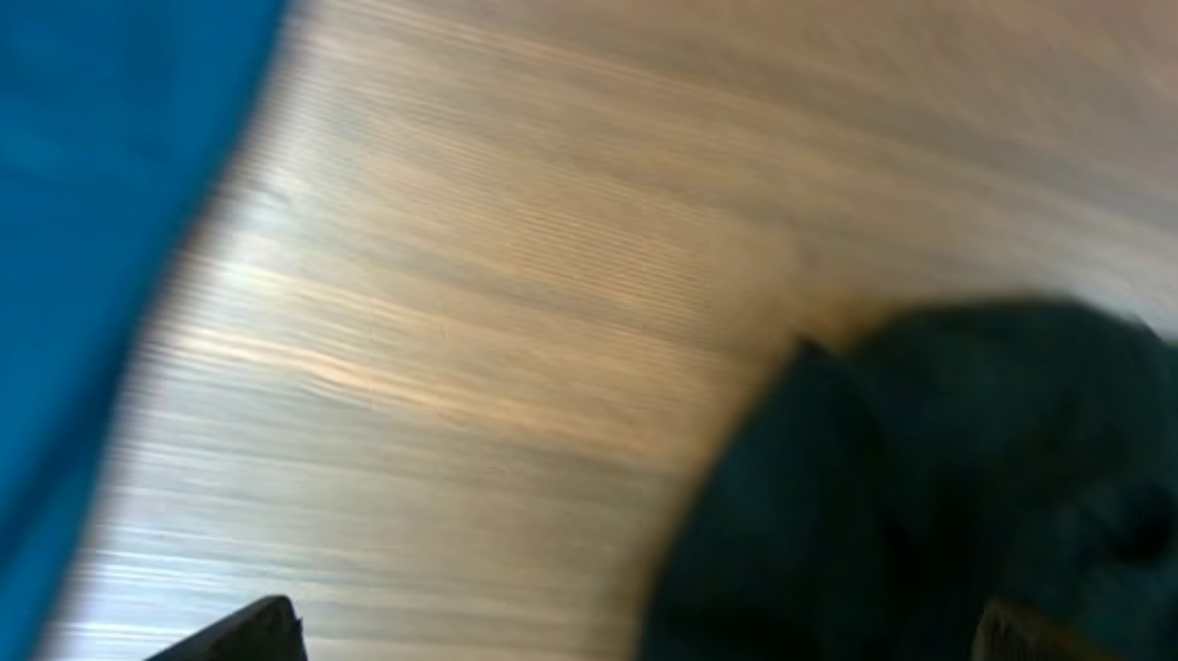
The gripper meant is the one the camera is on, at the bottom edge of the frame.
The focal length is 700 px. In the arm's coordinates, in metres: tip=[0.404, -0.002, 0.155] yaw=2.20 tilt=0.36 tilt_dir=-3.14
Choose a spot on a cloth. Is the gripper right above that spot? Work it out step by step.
Cloth: pixel (1033, 457)
Going straight down, the gripper lands at: (542, 401)
Gap right in the image ≈ 0.200 m
Gap up in the image ≈ -0.026 m
Image right, in the arm's axes = (cos(yaw), sin(yaw)) = (cos(2.20), sin(2.20)) = (-0.589, 0.808)
Image up, in the arm's axes = (-sin(yaw), cos(yaw)) = (-0.808, -0.589)
Move = gap right × image right + gap up × image up = 0.200 × (-0.589, 0.808) + (-0.026) × (-0.808, -0.589) = (-0.097, 0.177) m
New position = tip + move = (0.404, -0.002) + (-0.097, 0.177) = (0.307, 0.175) m
Length of the move = √((-0.097)² + 0.177²) = 0.202 m
Lined up (within 0.02 m)? 0.202 ≥ 0.02, so no
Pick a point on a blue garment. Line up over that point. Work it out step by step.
Blue garment: pixel (109, 84)
Going straight down, the gripper lands at: (542, 401)
Gap right in the image ≈ -0.125 m
Gap up in the image ≈ 0.101 m
Image right, in the arm's axes = (cos(yaw), sin(yaw)) = (cos(2.20), sin(2.20)) = (-0.589, 0.808)
Image up, in the arm's axes = (-sin(yaw), cos(yaw)) = (-0.808, -0.589)
Move = gap right × image right + gap up × image up = -0.125 × (-0.589, 0.808) + 0.101 × (-0.808, -0.589) = (-0.008, -0.160) m
New position = tip + move = (0.404, -0.002) + (-0.008, -0.160) = (0.396, -0.162) m
Length of the move = √((-0.008)² + (-0.160)²) = 0.160 m
Lined up already (within 0.02 m)? 0.160 ≥ 0.02, so no
